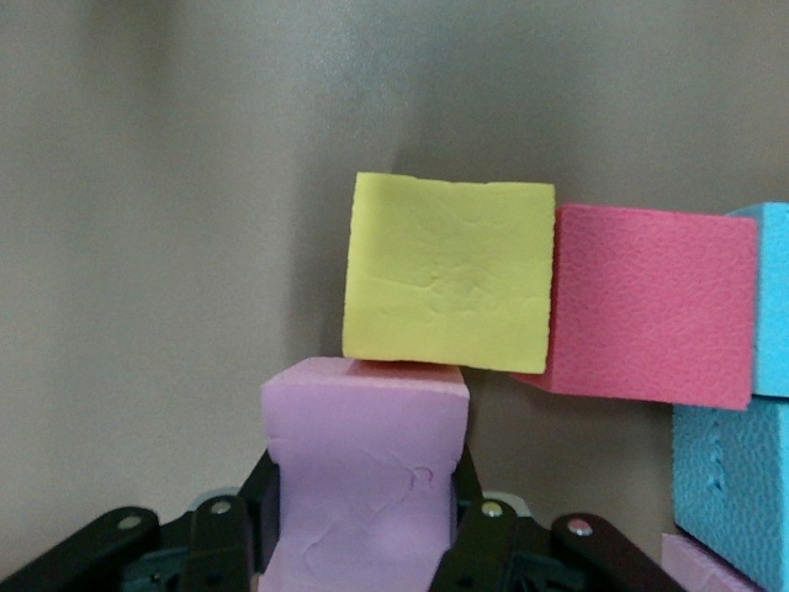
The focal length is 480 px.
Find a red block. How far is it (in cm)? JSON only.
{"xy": [654, 302], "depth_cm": 14.6}
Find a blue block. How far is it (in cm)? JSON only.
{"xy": [734, 495], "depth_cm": 16.3}
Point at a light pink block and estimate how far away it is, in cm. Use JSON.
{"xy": [366, 469], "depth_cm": 13.4}
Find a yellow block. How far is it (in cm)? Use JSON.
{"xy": [450, 273], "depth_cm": 14.9}
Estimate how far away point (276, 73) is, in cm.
21.2
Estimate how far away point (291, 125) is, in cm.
21.1
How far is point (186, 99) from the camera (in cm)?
21.2
